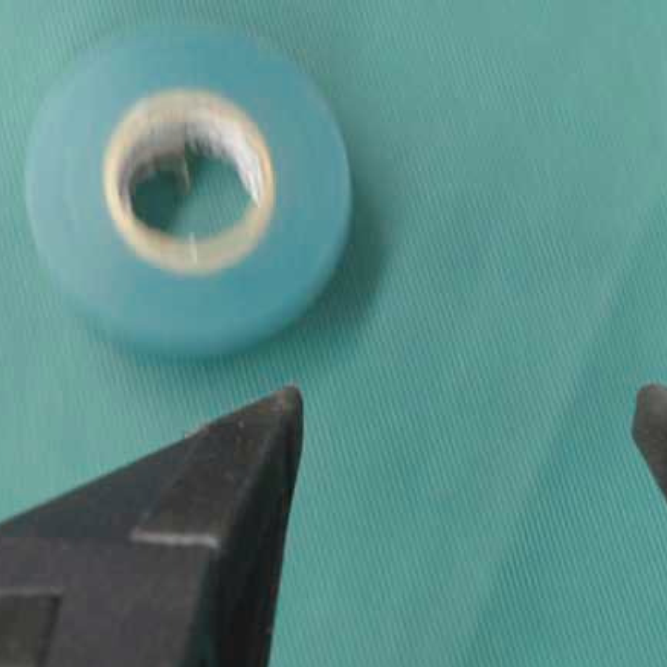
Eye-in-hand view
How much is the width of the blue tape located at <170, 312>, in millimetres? Maybe 71 mm.
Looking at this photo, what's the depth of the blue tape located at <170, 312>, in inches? 8.4 in from the camera.
